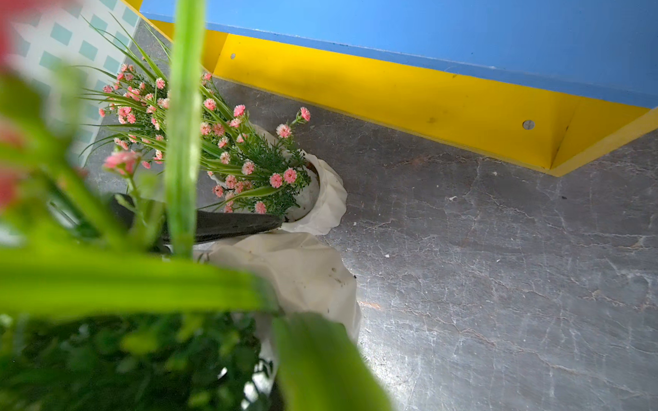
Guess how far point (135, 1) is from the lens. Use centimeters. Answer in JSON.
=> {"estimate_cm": 31.0}
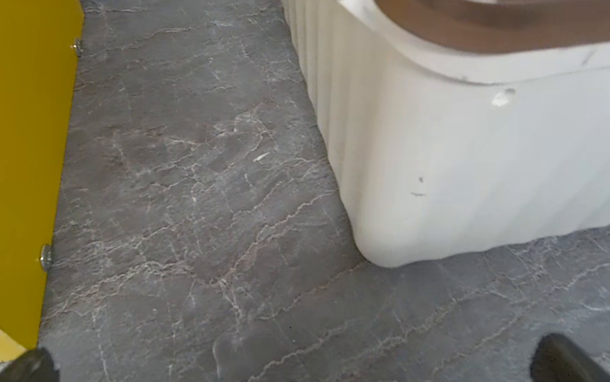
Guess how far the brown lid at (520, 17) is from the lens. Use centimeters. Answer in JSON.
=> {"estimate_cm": 9.8}
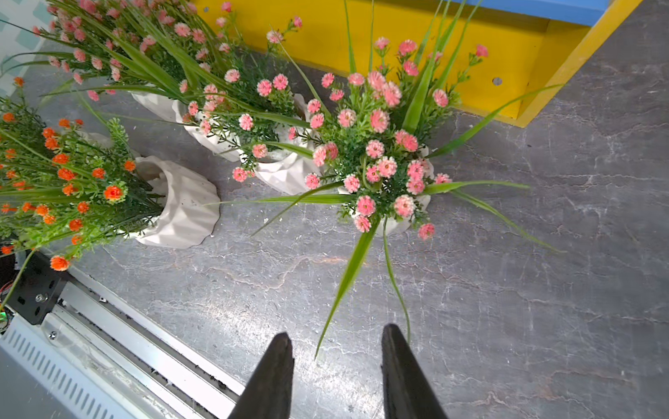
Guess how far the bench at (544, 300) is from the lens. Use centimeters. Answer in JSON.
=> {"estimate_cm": 27.4}
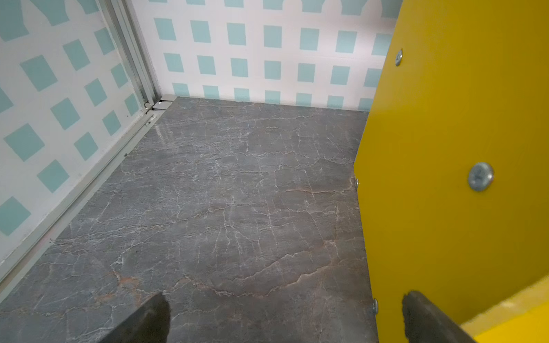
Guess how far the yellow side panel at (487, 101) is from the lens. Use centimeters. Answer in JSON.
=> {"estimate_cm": 8.6}
